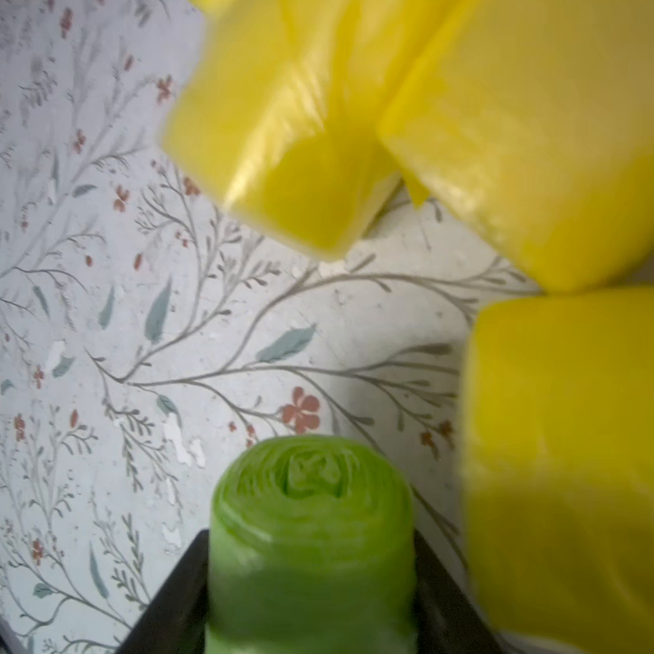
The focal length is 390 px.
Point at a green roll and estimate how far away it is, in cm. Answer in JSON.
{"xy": [313, 567], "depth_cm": 6.7}
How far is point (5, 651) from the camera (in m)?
0.28
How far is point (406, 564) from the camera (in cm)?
7.4
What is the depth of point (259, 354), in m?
0.15
